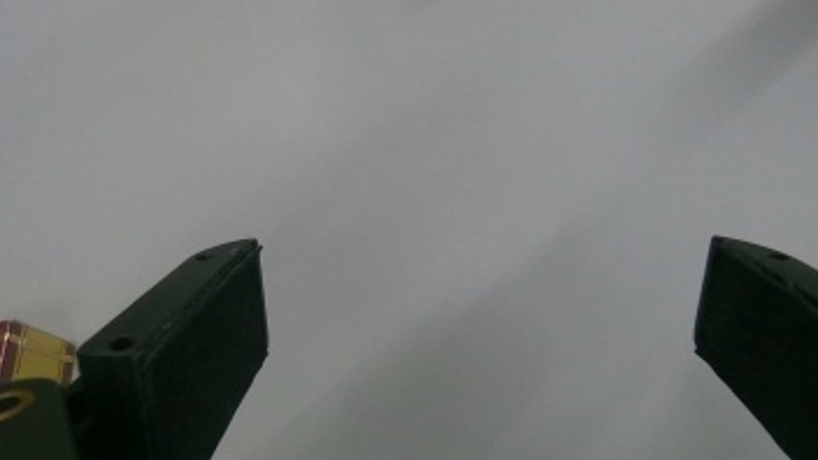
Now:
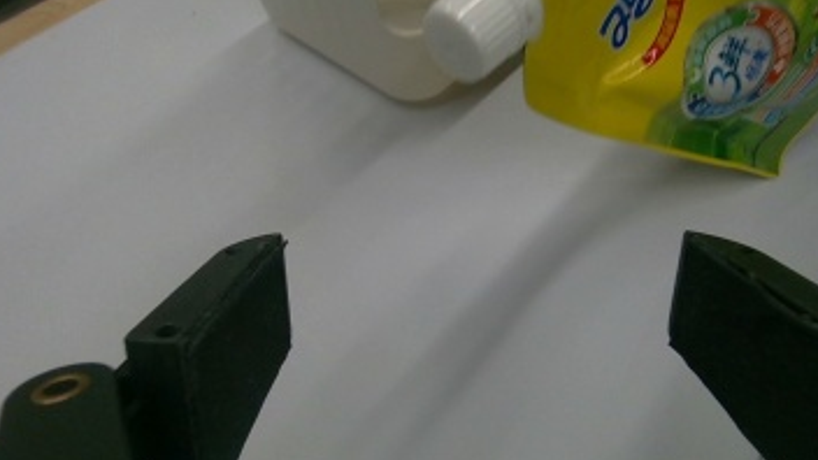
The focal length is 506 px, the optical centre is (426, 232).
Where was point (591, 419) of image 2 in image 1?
[678, 280]
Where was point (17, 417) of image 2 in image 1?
on the gripper
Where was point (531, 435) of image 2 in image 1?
[600, 289]
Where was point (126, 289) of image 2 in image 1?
[163, 101]
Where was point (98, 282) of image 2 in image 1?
[136, 93]
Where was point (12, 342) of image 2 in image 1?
[44, 142]
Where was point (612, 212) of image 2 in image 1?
[728, 64]
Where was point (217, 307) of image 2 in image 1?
on the gripper
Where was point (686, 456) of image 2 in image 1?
hidden
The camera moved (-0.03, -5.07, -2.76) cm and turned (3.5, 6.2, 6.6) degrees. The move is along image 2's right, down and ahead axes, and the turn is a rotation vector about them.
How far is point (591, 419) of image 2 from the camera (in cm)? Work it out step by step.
Match in image 1: (678, 280)
Lens distortion: small
Without the rotation = (678, 280) rotated by (-3.5, -6.2, -6.6) degrees = (620, 283)
Parallax in y = 283 − 419 = -136 px
Pixels from centre = 283 − 232 = 51 px
Depth = (focal length × move down − pixels from centre × move ahead) / parallax = (506 × (-5.07) − 51 × (-2.76)) / (-136) = (-2565.42 − (-140.76)) / (-136) = -2424.66 / (-136) = 17.8 cm
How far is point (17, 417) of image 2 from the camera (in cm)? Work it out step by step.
Match in image 1: it moves with the camera, so can't triangulate
Estimated depth ≈ 5.6 cm
